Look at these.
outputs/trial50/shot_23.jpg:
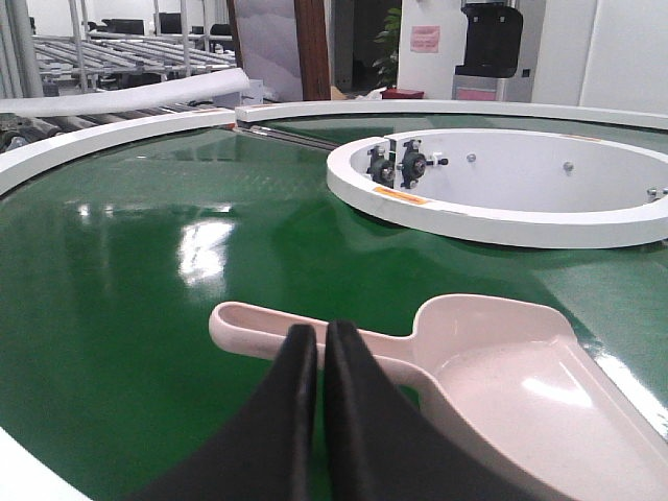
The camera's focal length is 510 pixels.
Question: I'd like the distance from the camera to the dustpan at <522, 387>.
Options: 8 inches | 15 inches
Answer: 15 inches

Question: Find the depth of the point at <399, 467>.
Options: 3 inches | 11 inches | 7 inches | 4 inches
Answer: 3 inches

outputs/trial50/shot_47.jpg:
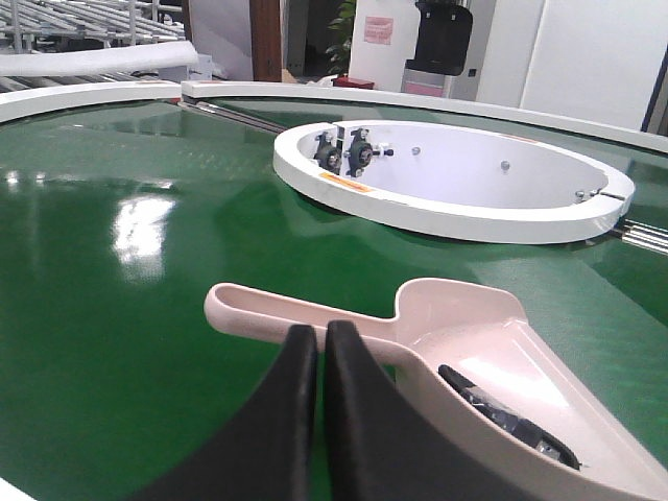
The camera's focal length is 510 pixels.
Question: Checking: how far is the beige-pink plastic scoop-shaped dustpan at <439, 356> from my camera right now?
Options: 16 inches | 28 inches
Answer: 16 inches

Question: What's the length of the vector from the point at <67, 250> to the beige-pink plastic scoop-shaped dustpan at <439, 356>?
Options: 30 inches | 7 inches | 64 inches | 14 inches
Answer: 14 inches

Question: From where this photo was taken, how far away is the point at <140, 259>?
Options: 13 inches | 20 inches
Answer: 20 inches

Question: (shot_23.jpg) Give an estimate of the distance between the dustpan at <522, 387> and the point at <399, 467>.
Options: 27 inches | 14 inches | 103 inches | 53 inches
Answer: 14 inches

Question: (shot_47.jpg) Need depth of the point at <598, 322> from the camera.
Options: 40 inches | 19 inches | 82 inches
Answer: 19 inches

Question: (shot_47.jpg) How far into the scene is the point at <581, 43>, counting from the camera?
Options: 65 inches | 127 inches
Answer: 127 inches

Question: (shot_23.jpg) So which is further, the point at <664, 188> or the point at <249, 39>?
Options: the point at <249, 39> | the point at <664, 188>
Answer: the point at <249, 39>

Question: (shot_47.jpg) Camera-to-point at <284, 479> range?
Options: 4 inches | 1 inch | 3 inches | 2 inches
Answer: 3 inches

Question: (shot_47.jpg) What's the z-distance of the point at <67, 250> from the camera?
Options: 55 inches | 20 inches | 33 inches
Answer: 20 inches

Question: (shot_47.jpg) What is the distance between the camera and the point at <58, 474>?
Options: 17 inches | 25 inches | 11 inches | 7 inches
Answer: 11 inches

